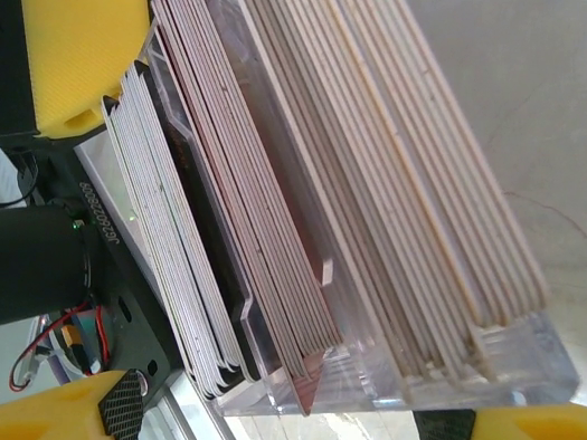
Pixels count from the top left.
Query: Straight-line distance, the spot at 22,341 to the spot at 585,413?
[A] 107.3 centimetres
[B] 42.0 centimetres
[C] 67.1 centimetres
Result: B
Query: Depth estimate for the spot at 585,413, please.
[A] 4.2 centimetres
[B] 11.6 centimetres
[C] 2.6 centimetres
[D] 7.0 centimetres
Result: D
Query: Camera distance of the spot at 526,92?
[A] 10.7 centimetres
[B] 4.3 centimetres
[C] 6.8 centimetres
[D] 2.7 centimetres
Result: A
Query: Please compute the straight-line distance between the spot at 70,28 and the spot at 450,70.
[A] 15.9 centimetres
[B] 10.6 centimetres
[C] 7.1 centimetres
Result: B
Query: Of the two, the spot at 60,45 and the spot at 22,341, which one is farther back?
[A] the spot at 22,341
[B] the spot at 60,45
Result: A
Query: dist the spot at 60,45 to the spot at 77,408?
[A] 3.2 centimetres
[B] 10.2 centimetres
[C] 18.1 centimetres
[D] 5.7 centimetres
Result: B
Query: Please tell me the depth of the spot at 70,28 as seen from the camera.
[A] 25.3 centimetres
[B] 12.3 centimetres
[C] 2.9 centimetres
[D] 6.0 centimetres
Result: B
